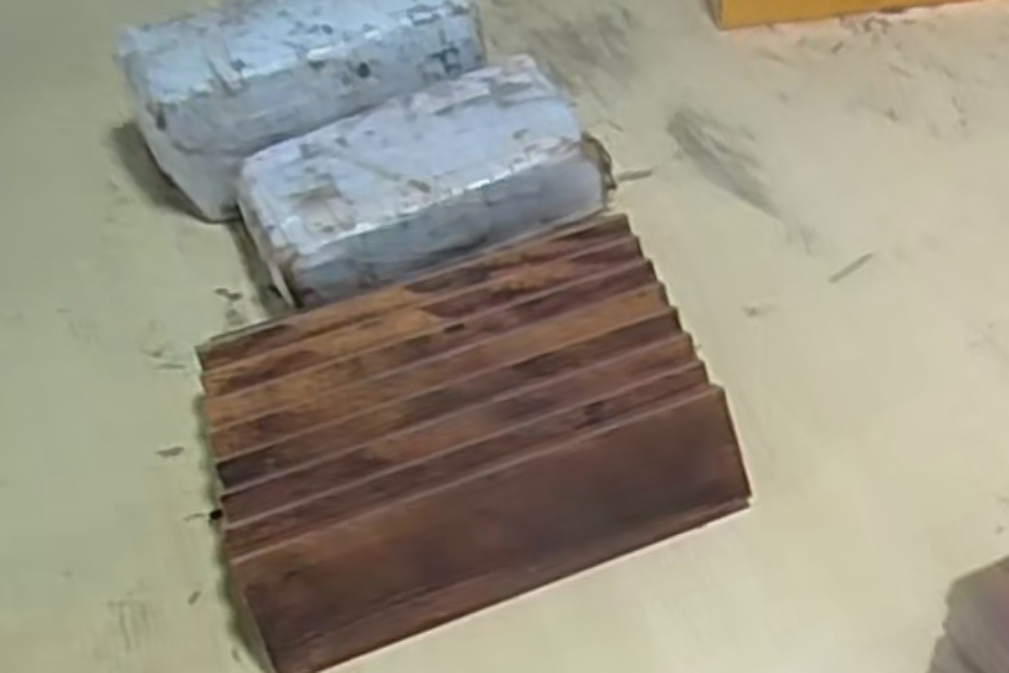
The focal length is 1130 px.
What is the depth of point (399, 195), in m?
0.66
